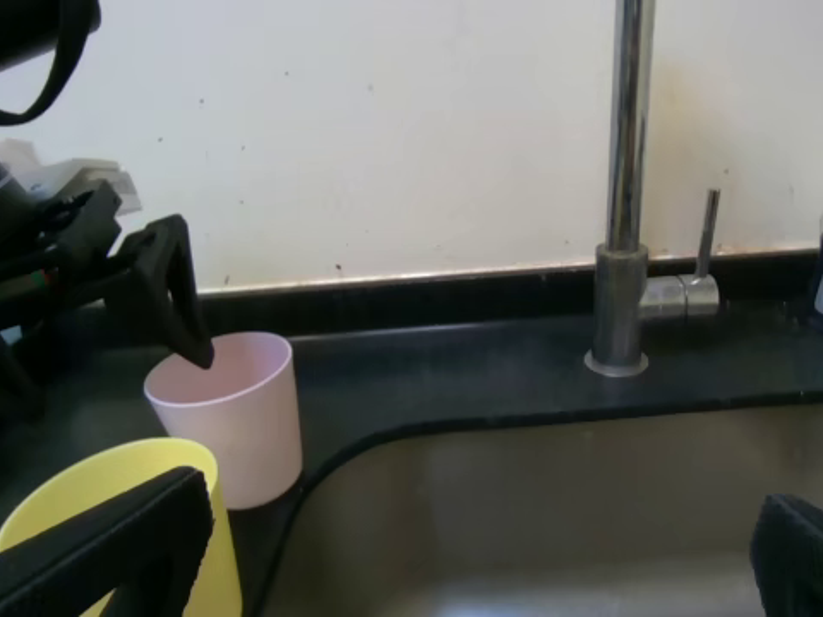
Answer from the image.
- If you average the pixel positions of the yellow cup and the faucet, is the result to the right or left of the yellow cup?
- right
- Would a leftward sideways sweep of the gripper, in the camera's view, be the direction that could clip the faucet?
- no
- If a point cloud filter discards everything beyond a cutoff distance, which of the faucet or the yellow cup could survive while the other is cut?
- the yellow cup
- If a flash went off at the camera, which object would its light reach first, the yellow cup or the faucet?
- the yellow cup
- Relative to the yellow cup, is steering to the left a move toward or away from it?
- toward
